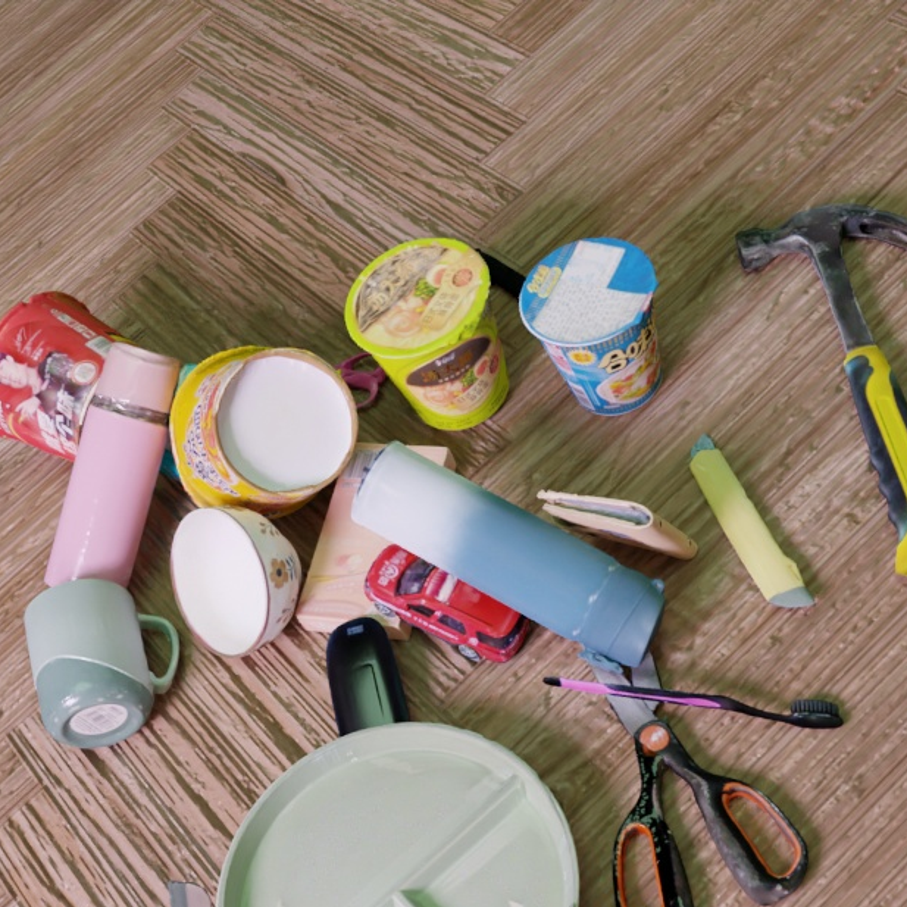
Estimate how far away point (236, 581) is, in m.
0.98
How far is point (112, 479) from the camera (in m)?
1.04
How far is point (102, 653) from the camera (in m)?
0.98
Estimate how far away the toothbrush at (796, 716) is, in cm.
86.6
